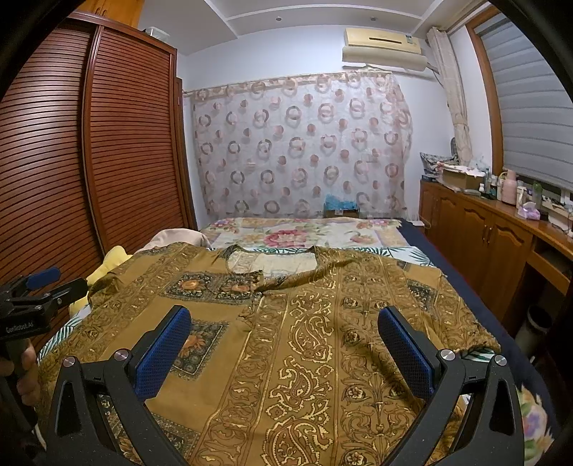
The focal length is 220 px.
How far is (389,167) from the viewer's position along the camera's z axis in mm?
1897

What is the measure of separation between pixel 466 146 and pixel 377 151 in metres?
0.882

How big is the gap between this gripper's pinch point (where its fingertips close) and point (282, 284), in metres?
0.234

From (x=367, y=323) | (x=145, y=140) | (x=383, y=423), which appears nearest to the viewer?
(x=383, y=423)

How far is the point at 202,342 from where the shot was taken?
0.811ft

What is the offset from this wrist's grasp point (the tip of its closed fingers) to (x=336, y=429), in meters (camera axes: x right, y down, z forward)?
(0.041, 0.122, 0.008)

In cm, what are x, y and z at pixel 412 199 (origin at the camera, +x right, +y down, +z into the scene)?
(125.0, -39.9, 196.3)

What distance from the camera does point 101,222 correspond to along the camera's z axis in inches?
28.69

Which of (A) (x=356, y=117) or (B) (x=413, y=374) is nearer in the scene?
(B) (x=413, y=374)

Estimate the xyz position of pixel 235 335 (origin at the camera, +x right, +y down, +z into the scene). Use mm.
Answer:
(-62, 118, 258)

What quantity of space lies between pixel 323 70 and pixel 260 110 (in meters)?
0.726

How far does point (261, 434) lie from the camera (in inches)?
5.33

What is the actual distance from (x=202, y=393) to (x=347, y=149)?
2094mm

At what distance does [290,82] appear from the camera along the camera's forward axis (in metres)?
1.755

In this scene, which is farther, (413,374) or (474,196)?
(474,196)

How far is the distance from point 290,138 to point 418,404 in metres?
2.112

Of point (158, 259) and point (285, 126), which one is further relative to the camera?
point (285, 126)

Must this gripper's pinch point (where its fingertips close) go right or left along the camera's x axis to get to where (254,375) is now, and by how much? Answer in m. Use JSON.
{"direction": "left", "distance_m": 0.033}

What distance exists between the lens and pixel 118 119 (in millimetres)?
749

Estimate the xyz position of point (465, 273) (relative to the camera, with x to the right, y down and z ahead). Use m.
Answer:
(1.226, 0.225, 1.173)

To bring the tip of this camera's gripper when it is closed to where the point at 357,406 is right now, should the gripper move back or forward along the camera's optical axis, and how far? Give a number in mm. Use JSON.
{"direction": "forward", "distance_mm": 27}

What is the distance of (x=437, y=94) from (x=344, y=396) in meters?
2.596

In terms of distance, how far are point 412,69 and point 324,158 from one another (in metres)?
1.376

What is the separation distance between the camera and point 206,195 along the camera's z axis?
2243 millimetres

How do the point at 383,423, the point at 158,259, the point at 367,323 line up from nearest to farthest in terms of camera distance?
the point at 383,423, the point at 367,323, the point at 158,259

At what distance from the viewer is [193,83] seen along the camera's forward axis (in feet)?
6.060

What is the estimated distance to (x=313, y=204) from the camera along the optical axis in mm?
2123
